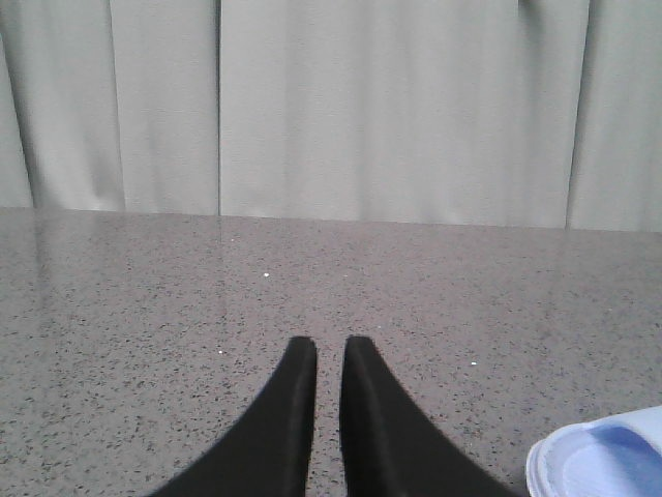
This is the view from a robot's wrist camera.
<question>Pixel (x=87, y=348) or pixel (x=129, y=130), farther from camera?</question>
<answer>Pixel (x=129, y=130)</answer>
<question>distance camera pixel (x=433, y=433)
I need it in m. Roughly is fine.</question>
<answer>Approximately 0.08 meters</answer>
<question>Tell me the distance from the viewpoint to pixel (x=631, y=309). I need it in m. Roughly is fine.</question>
<answer>Approximately 0.42 meters</answer>
<question>Pixel (x=46, y=81) is how far from the camera in m? Roughly is fine.</question>
<answer>Approximately 0.60 meters</answer>
<question>From the camera, how far is pixel (x=615, y=35) in m? Roughly is fine.</question>
<answer>Approximately 0.57 meters</answer>
<question>Is the separation between pixel (x=524, y=31) and the camera under 0.4 meters? True or false?</question>
<answer>False</answer>
<question>How far is it from pixel (x=87, y=348) over to pixel (x=433, y=433) in m? Roughly is fine.</question>
<answer>Approximately 0.32 meters</answer>
